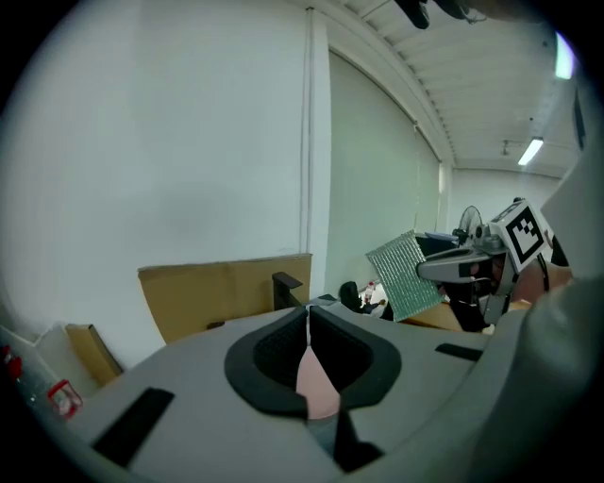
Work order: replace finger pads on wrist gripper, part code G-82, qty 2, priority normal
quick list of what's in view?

Black gripper fingers, a second gripper with a marker cube, a silvery-green textured sheet, cardboard, a fan, walls and ceiling lights.

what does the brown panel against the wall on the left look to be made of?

Cardboard

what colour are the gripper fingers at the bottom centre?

They are black.

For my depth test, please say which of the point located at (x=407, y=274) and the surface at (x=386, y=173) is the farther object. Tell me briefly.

It's the surface at (x=386, y=173).

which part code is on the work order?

G-82

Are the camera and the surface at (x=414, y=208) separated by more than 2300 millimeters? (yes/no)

no

